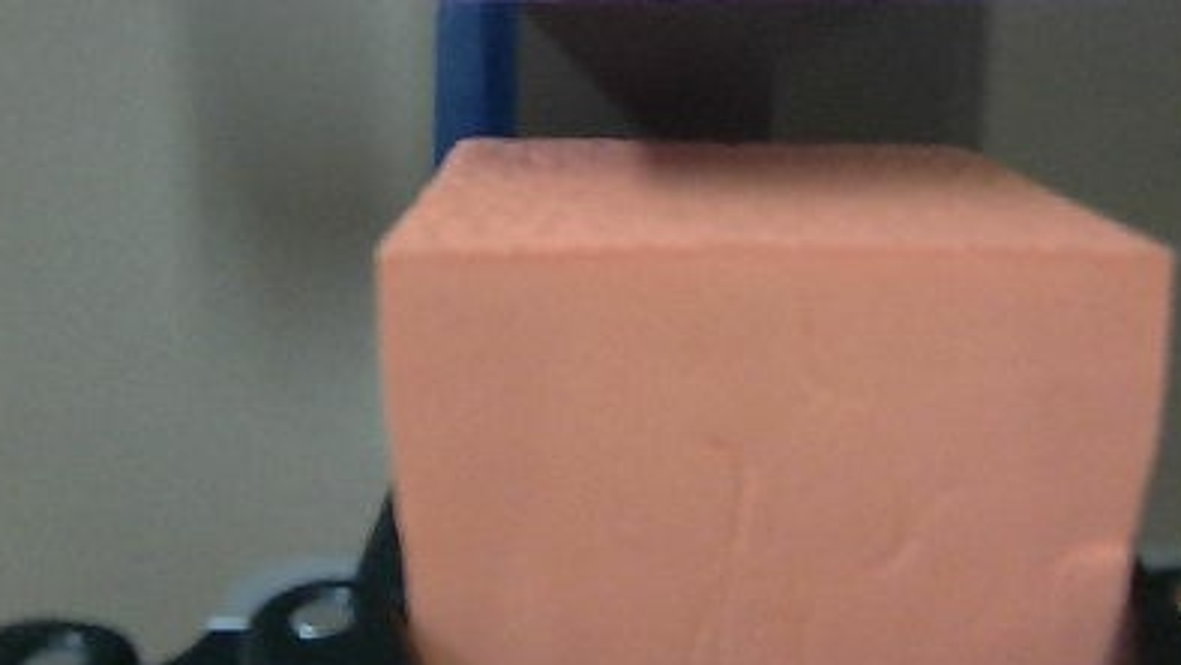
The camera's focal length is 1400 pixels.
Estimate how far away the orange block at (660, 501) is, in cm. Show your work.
Actual size ~ 5.8 cm
Edges: (400, 501), (1140, 501)
Size in the image = 1140 - 400 = 740 px
Distance from the camera = focal length * actual size / size in the image = 1400 * 5.8 / 740 = 11.0 cm
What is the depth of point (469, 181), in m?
0.139
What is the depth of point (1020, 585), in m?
0.108
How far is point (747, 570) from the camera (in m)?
0.110
